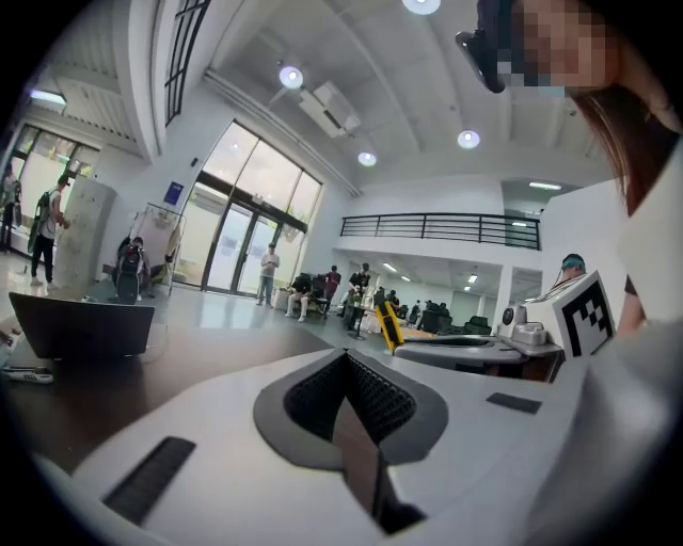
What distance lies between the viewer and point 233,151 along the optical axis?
292.8 cm

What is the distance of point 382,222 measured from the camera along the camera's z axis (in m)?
4.91

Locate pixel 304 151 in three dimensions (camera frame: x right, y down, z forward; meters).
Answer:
(-1.129, -3.544, 4.097)

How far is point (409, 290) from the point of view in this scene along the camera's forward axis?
7.43 metres

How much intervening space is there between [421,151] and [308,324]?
6013mm

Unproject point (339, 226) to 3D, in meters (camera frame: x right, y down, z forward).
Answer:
(-0.101, -1.628, 5.801)

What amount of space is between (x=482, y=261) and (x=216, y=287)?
627.9cm

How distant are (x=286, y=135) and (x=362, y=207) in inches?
131.39

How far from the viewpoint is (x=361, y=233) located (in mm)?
5351

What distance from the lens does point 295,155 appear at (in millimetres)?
3960

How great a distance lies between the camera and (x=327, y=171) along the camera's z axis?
4838mm

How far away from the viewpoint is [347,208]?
5.98 m

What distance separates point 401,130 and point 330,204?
3248 millimetres

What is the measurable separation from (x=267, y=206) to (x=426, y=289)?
7236 millimetres

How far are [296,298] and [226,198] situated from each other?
2927mm

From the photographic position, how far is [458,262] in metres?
3.56

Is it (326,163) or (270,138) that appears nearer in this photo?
(270,138)

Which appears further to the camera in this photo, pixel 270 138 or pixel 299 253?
pixel 299 253

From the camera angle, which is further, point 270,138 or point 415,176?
point 415,176

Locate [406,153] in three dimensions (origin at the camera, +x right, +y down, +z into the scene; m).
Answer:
(2.064, -3.847, 4.369)

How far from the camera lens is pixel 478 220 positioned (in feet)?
10.51
